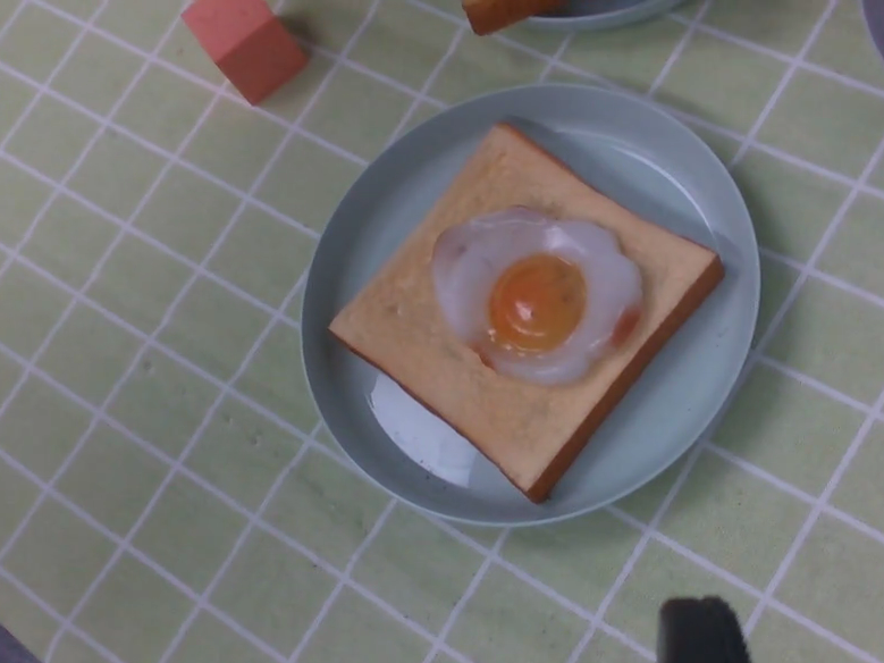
Width-wise, the plate at (625, 145) comes in at 18.6cm.
The distance between the lens and the plate at (625, 145) is 43.0cm.
The distance from the camera to the toast slice at (529, 424) comes out to 39.2cm.
